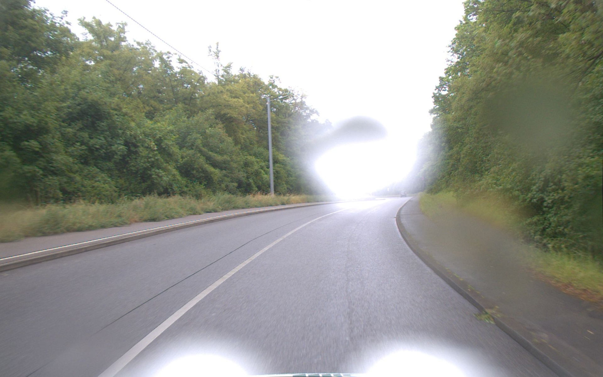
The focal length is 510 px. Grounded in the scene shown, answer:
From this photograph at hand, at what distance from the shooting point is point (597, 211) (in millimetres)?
9899

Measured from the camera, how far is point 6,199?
17727mm

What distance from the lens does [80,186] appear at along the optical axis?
2161cm

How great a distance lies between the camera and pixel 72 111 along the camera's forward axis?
21662 mm

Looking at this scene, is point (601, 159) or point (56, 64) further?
point (56, 64)

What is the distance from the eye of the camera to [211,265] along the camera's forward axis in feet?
32.1

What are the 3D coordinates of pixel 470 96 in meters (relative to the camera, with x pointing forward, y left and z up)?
(22.10, -7.16, 3.69)

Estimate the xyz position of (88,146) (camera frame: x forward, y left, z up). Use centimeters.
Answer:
(2447, 1050, 178)

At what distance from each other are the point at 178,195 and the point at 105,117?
579 centimetres

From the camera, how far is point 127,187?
2600 centimetres

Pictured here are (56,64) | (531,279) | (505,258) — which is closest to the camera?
(531,279)

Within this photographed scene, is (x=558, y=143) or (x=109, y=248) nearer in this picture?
(x=558, y=143)

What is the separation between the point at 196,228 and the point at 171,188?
12064 mm

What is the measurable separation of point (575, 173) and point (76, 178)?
1951cm

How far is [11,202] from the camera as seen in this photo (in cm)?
1789

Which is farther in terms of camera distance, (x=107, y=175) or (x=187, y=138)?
(x=187, y=138)

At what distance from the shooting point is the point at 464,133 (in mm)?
29013

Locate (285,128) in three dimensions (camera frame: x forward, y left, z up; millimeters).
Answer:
(78648, 3180, 8496)

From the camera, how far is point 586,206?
8.62 meters

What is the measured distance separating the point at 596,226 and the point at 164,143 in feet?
71.5

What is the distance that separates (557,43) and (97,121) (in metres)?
22.2

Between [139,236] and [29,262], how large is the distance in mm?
4996

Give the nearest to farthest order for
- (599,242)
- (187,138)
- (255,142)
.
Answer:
1. (599,242)
2. (187,138)
3. (255,142)
